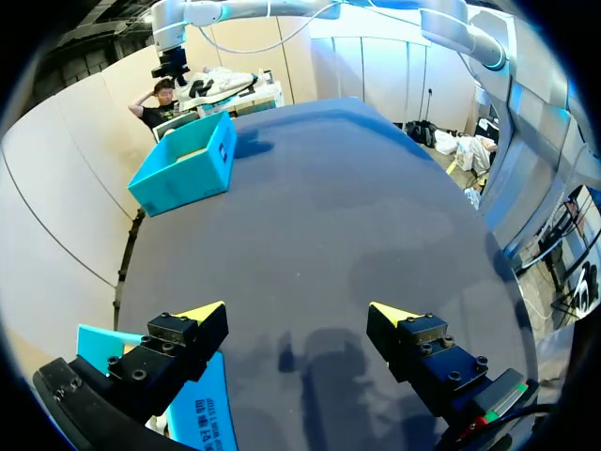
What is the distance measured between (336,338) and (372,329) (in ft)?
0.673

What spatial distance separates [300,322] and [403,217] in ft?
0.980

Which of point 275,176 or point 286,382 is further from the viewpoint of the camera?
point 275,176

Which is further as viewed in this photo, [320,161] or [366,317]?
[320,161]

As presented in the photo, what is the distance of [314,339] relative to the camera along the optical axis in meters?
0.275

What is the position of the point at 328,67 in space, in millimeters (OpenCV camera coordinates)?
(313, -1730, 1567)

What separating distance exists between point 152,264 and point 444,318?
0.650 metres

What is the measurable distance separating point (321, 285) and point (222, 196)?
363 millimetres

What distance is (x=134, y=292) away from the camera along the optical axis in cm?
36.0

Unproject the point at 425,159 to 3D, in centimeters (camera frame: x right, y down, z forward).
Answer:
(40.2, -22.5, 50.6)

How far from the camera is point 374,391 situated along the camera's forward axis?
8.15 inches

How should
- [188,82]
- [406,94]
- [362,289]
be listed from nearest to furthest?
1. [362,289]
2. [188,82]
3. [406,94]

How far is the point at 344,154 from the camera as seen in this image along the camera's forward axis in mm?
554

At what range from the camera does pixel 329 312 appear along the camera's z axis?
0.299 meters

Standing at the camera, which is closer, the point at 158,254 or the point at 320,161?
the point at 158,254

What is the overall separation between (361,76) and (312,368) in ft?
7.938

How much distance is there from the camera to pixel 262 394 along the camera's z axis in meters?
0.226

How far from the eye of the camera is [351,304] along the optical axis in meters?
0.300

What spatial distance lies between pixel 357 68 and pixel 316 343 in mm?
2366

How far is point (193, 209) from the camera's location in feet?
1.646

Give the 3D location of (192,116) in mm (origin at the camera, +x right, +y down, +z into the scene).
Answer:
(-887, -942, 1283)

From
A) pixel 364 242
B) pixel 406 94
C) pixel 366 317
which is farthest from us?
pixel 406 94

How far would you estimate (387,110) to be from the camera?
1913 mm
